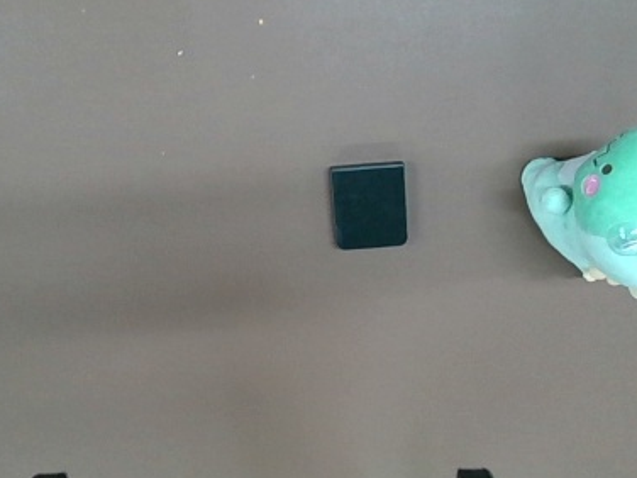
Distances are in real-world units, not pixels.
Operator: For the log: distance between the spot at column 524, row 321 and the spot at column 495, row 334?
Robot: I'd say 3.3 centimeters.
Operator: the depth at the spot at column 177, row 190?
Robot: About 65.9 centimeters.
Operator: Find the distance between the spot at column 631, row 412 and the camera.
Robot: The depth is 71.4 centimeters.
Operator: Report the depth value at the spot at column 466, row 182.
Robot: 65.3 centimeters, roughly.
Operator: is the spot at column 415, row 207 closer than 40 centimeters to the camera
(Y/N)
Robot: N
